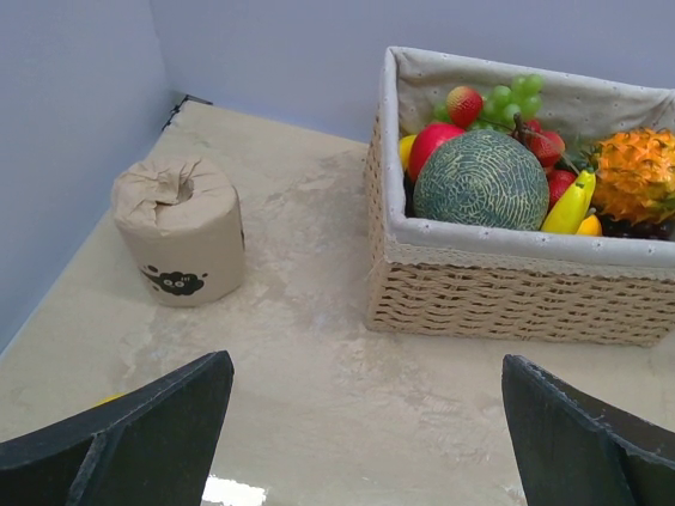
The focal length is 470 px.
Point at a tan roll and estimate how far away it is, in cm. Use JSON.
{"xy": [180, 231], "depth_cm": 39.6}
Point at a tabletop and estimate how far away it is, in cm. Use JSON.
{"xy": [299, 299], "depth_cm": 50.8}
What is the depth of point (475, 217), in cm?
37.9
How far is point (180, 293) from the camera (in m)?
0.456
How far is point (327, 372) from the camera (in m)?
0.468
